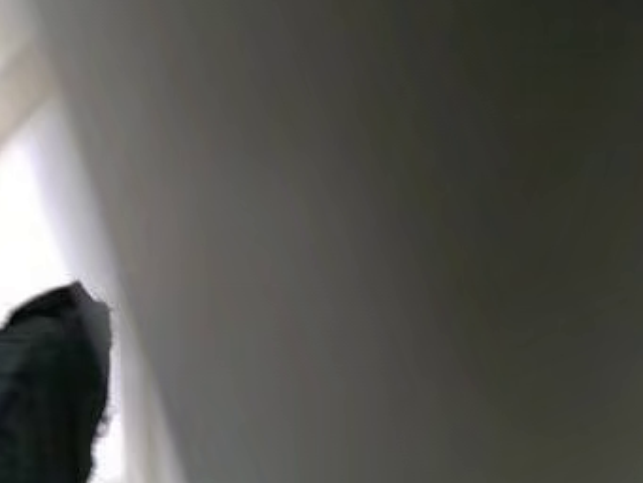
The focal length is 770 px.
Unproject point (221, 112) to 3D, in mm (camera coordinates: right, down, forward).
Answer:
(-7, -9, 51)

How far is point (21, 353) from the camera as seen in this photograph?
3.08 inches

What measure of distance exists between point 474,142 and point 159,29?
0.86 inches

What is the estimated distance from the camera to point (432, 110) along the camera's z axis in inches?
1.79

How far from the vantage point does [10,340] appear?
0.270 feet

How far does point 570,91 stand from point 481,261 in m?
0.012

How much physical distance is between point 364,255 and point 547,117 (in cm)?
1.5

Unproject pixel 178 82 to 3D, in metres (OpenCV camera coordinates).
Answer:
(-0.010, -0.011, 0.051)

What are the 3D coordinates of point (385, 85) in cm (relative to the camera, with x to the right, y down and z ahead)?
(0.4, -0.9, 4.6)

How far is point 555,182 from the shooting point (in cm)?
4.7

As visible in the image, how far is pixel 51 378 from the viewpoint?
77 mm

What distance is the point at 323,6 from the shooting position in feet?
0.146

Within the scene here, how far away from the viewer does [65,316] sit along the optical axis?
9.0cm

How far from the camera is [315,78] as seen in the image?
4.7 centimetres

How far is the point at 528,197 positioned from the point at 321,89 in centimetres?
1.4

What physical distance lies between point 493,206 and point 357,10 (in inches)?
0.57

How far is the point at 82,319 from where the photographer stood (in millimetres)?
91
